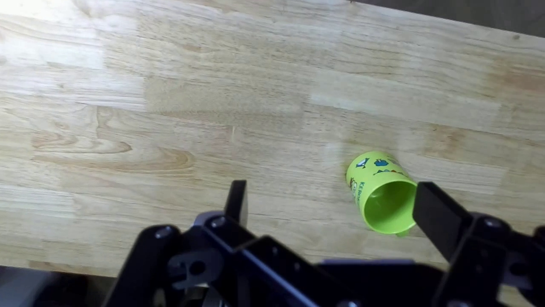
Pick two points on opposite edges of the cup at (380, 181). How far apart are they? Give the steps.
True size: about 12.7 cm
Opposite edges: (365, 152), (406, 233)
Apparent size = sqrt((406 - 365)^2 + (233 - 152)^2) = 91 px
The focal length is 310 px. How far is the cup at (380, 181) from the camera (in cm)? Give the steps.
Depth = focal length * true size / apparent size = 310 * 12.7 / 91 = 43.3 cm
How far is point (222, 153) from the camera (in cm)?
47.8
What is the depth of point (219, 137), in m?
0.467
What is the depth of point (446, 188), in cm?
51.4
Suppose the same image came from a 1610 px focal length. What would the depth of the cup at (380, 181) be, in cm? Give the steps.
Depth = focal length * true size / apparent size = 1610 * 12.7 / 91 = 224.7 cm
